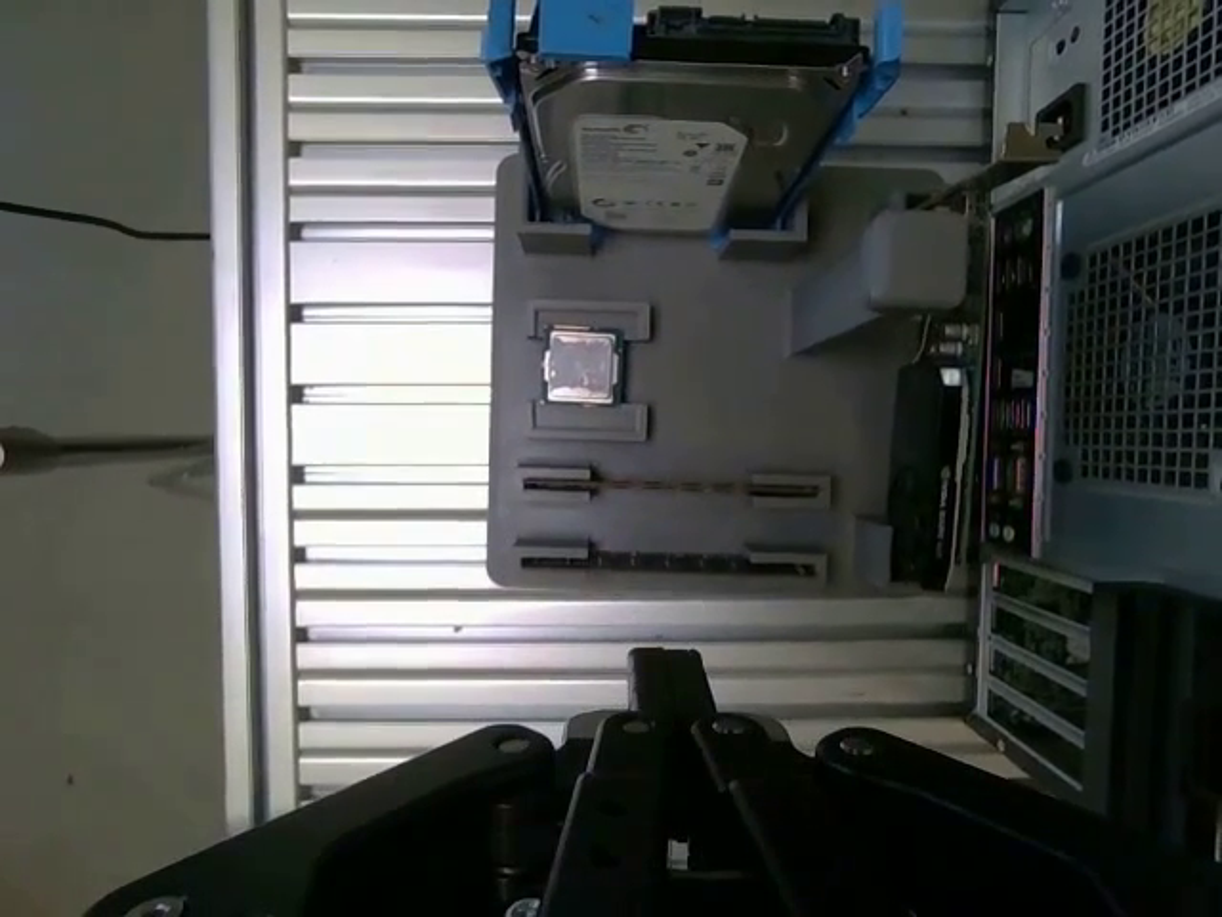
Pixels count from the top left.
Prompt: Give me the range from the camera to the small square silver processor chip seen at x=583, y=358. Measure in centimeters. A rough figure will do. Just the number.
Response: 35

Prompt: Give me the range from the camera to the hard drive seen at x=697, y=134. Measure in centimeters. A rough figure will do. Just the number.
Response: 25

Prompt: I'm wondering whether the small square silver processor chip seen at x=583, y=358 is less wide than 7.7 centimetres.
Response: yes

